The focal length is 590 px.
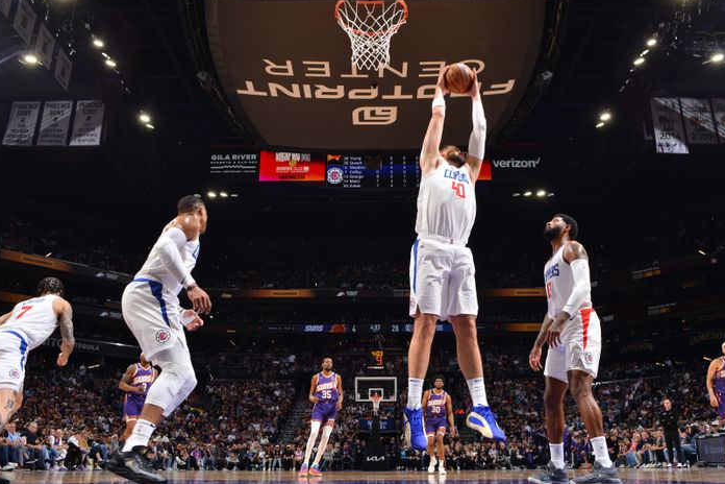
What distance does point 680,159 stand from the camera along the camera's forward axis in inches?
1045

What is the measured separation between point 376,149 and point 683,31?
32.0 ft

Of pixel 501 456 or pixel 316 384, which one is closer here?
pixel 316 384

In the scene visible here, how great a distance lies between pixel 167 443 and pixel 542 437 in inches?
568

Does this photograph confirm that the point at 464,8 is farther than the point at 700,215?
No

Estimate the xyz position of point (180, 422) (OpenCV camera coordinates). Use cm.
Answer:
(-833, 829, 2738)

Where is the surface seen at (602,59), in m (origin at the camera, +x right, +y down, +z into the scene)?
(9.09, -6.88, 21.94)

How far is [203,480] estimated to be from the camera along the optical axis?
8.76m

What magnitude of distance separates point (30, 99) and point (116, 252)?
13.2 meters

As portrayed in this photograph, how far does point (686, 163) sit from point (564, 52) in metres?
10.6

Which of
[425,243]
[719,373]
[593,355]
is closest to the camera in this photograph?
[425,243]

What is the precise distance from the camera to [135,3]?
18.8 m

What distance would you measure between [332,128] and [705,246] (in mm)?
23521

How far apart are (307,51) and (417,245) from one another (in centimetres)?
1062

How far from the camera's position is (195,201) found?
5386 millimetres

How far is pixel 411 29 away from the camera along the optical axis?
44.5 feet

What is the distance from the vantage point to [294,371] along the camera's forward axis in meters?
33.7

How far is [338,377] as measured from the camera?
1170 centimetres

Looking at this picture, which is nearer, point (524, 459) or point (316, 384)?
point (316, 384)

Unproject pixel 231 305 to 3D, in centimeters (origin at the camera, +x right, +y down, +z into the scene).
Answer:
(-806, 389, 3666)

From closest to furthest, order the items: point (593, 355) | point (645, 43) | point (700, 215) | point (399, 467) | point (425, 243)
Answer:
point (425, 243) < point (593, 355) < point (645, 43) < point (399, 467) < point (700, 215)

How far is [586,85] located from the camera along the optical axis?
23668mm

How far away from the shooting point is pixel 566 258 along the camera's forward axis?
231 inches
